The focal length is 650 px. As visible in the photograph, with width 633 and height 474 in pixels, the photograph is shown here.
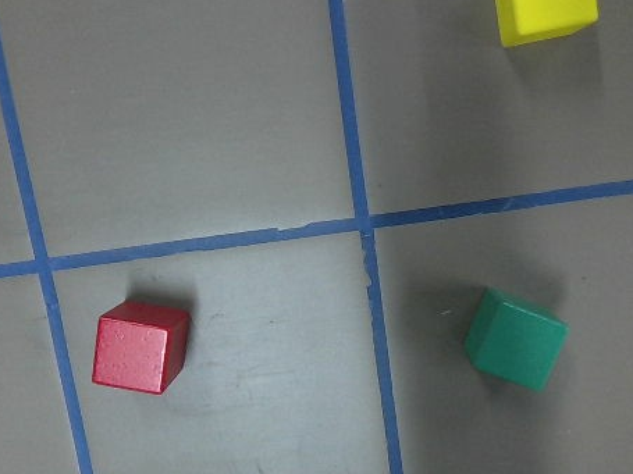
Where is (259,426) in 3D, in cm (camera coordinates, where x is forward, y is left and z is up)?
(49.2, 4.4, -14.6)

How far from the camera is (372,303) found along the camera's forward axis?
18.65 inches

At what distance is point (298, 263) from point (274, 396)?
105mm

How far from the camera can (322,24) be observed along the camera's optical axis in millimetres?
449

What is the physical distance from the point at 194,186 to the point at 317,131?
98 millimetres

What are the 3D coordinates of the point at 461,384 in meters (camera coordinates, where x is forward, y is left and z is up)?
(0.478, -0.109, -0.111)

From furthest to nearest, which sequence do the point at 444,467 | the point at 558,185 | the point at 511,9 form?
the point at 444,467 > the point at 558,185 > the point at 511,9

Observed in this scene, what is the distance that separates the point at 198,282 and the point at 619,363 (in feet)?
1.047

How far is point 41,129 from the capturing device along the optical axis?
47.0 cm

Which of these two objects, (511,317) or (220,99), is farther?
(220,99)

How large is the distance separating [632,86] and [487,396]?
0.244m

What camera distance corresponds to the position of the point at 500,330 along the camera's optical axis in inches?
16.49

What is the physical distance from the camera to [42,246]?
483mm

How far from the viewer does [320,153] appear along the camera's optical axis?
0.461 metres

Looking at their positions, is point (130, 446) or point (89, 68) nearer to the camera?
point (89, 68)

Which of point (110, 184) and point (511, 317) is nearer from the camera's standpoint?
point (511, 317)

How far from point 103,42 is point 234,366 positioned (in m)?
0.249

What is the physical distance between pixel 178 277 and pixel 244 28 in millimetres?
183

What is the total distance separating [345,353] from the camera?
0.480 m

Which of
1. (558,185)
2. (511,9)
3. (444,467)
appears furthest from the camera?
(444,467)

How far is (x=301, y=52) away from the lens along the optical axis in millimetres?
452

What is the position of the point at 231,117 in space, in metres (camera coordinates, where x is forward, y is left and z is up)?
(0.461, 0.060, 0.084)

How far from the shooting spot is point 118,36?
458 mm
